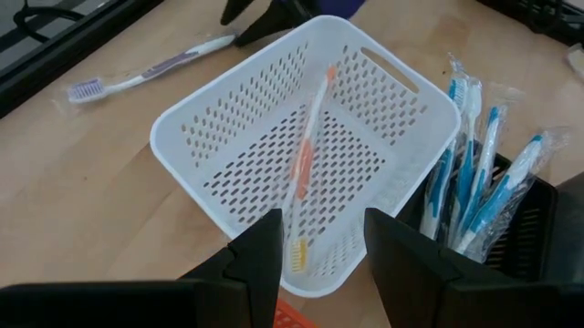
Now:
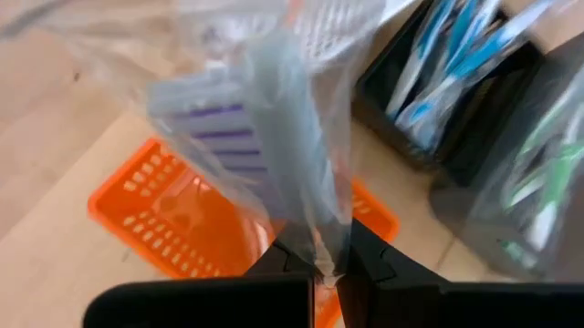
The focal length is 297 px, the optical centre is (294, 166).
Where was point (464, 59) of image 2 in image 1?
[476, 215]
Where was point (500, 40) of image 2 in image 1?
[507, 189]
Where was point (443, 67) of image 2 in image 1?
[458, 221]
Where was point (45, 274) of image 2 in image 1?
out of view
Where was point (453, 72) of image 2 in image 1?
[470, 227]
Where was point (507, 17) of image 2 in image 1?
[506, 165]
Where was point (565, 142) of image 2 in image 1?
out of view
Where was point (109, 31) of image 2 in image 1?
[133, 240]
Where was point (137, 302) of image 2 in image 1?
on the gripper
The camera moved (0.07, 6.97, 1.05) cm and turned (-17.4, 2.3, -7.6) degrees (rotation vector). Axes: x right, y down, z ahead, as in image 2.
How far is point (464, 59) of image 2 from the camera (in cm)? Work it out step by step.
Match in image 1: (476, 215)
Lens distortion: small
Corrected for the turn = (476, 215) rotated by (17.4, -2.3, 7.6) degrees = (456, 146)
Disparity in y = 146 - 59 = 87 px
Pixels from centre = 146 - 166 = -20 px
Depth = (focal length * move down - pixels from centre * move ahead) / disparity = (297 * 6.97 - (-20) * 1.05) / 87 = (2070.09 - (-21)) / 87 = 2091.09 / 87 = 24.0 cm
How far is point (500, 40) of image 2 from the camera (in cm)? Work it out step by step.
Match in image 1: (507, 189)
Lens distortion: small
Corrected for the turn = (507, 189) rotated by (17.4, -2.3, 7.6) degrees = (492, 126)
Disparity in y = 126 - 40 = 86 px
Pixels from centre = 126 - 166 = -40 px
Depth = (focal length * move down - pixels from centre * move ahead) / disparity = (297 * 6.97 - (-40) * 1.05) / 86 = (2070.09 - (-42)) / 86 = 2112.09 / 86 = 24.6 cm
